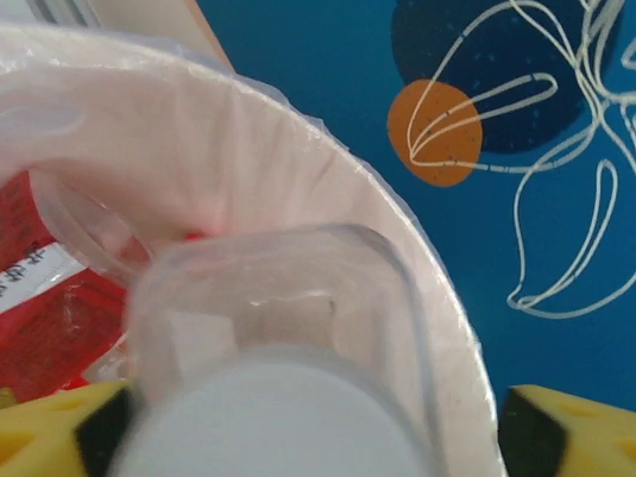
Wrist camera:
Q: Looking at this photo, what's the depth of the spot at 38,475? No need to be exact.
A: I'd estimate 6 cm.
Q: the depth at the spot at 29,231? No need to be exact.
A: It's roughly 16 cm from the lens.
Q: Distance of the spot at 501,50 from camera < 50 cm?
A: yes
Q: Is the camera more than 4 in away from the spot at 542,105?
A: yes
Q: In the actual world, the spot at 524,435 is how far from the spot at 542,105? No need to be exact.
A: My estimate is 17 cm.
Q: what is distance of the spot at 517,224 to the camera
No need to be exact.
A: I'd say 25 cm.
